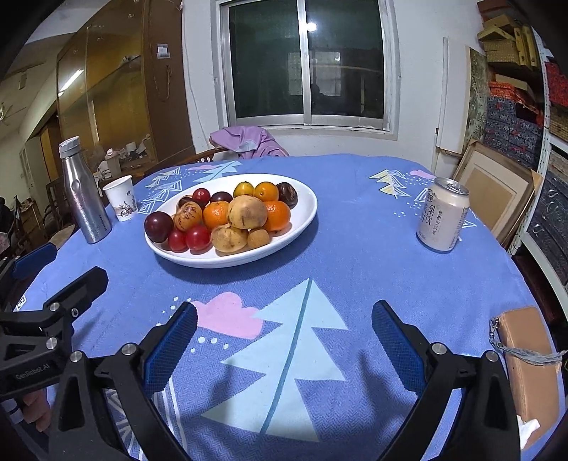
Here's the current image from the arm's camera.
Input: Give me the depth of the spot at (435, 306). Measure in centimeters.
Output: ~18.4 cm
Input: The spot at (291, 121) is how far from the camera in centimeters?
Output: ~134.1 cm
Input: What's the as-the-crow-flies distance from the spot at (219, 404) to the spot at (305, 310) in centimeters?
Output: ~11.9 cm
